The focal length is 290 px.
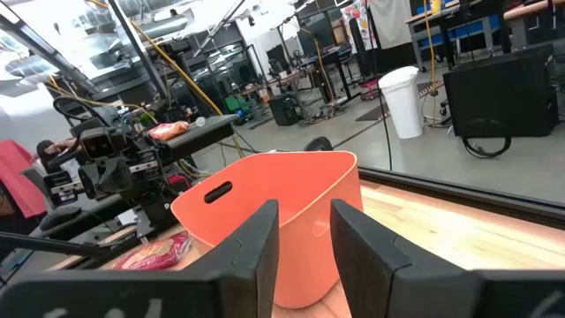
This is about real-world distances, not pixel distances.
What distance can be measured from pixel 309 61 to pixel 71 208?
3.88m

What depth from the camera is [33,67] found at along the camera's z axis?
3997 mm

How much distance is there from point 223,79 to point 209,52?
19.88 inches

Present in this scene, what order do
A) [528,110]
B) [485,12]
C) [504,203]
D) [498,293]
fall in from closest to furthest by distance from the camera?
[498,293] < [504,203] < [528,110] < [485,12]

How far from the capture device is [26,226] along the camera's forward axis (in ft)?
12.41

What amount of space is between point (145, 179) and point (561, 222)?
608mm

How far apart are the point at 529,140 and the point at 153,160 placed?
2.31 m

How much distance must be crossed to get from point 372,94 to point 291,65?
1.36 meters

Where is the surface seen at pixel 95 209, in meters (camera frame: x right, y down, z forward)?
(-0.565, 0.149, 0.866)

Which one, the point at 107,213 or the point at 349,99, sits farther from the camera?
the point at 349,99

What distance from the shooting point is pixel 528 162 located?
167.3cm

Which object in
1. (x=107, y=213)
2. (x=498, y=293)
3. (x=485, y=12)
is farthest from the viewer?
(x=485, y=12)

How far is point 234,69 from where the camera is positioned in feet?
16.73

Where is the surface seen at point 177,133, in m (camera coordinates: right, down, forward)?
(-0.406, -0.105, 1.116)

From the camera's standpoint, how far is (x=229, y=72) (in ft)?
16.67

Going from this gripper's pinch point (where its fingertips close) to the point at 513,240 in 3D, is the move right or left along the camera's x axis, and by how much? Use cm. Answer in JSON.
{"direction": "right", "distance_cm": 23.1}

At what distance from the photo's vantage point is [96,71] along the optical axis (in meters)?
4.46

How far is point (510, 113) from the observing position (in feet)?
6.21

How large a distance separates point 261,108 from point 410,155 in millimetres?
3527

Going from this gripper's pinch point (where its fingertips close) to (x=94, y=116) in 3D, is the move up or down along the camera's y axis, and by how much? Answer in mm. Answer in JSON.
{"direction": "up", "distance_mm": 111}

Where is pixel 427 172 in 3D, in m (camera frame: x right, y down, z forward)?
(1.025, 0.083, 1.990)

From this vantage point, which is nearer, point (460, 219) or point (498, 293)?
point (498, 293)

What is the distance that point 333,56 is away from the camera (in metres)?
4.19

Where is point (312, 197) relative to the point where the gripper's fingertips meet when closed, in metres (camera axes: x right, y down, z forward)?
(0.038, 0.039, 0.339)

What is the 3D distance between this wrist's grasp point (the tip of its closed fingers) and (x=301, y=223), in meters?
0.17

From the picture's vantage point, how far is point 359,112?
3.89m

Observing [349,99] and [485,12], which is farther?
[349,99]
